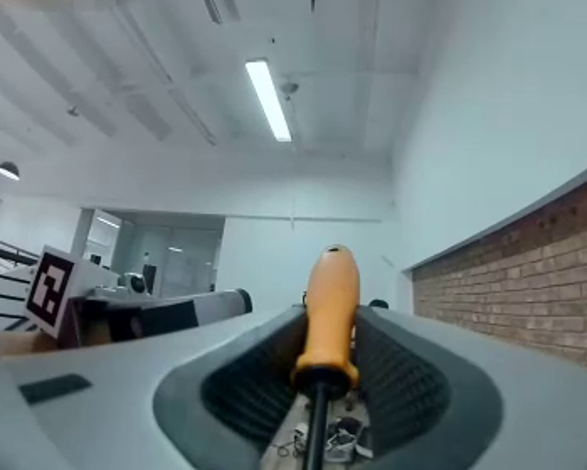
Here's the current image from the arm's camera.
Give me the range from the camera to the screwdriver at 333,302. It's about 11 centimetres away.
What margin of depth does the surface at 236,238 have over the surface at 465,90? I'd say 249 centimetres.
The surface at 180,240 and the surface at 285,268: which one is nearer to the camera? The closer one is the surface at 285,268.
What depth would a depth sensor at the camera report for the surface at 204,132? It's 358 centimetres away.
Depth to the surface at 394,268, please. 315 centimetres, roughly.
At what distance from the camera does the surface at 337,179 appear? 354 centimetres from the camera.
